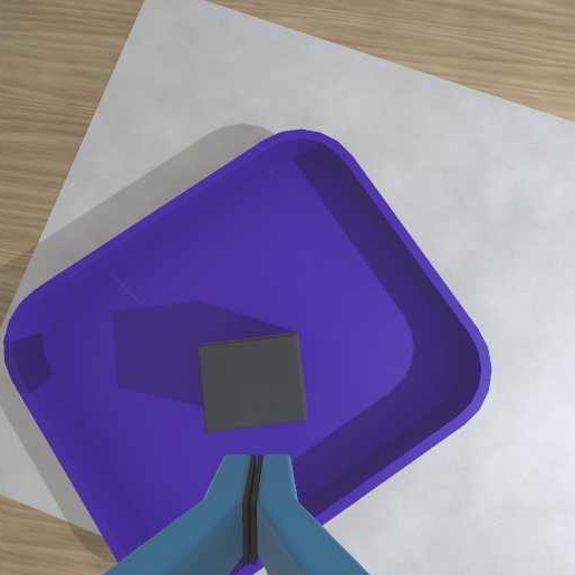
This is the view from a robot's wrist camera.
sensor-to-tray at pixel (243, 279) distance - 203 millimeters
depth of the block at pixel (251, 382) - 157 millimeters
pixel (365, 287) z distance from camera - 200 millimeters
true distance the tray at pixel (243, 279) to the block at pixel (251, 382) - 66 millimeters
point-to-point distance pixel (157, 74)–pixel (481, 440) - 283 millimeters
